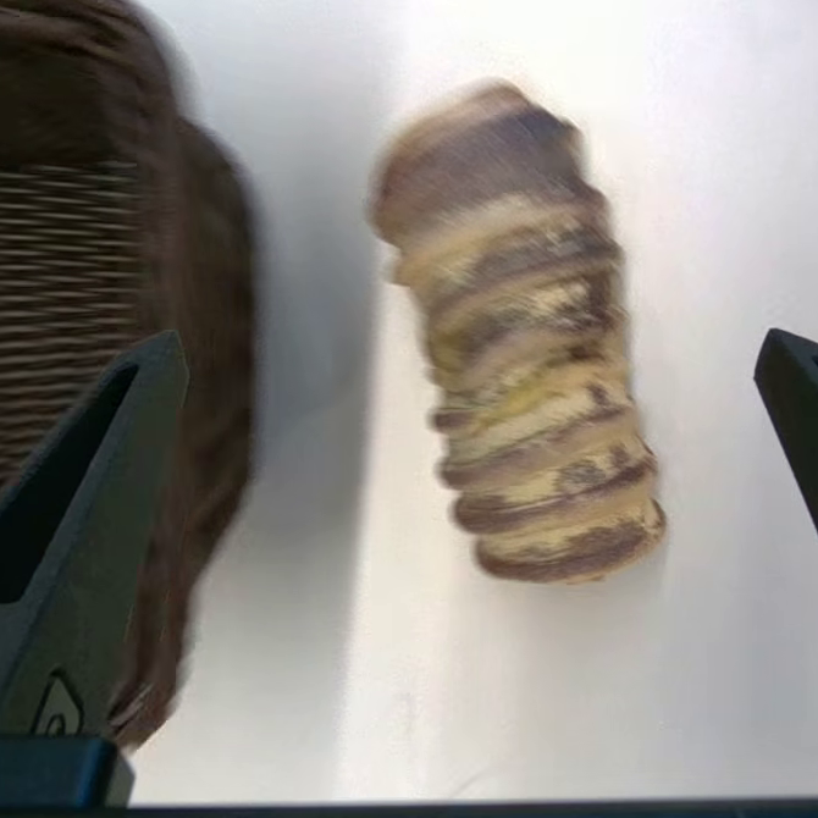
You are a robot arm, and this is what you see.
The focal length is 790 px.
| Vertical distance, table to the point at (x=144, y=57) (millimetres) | 108 |
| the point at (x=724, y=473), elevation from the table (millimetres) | 0 |
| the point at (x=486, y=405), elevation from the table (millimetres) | 43 |
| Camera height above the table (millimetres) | 270 |
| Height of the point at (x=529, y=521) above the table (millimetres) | 41 |
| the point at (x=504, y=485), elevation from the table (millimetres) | 42 |
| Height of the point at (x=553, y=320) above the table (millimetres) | 41 |
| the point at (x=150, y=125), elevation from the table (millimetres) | 108 |
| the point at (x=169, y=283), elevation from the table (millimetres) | 106 |
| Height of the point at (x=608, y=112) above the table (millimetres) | 0 |
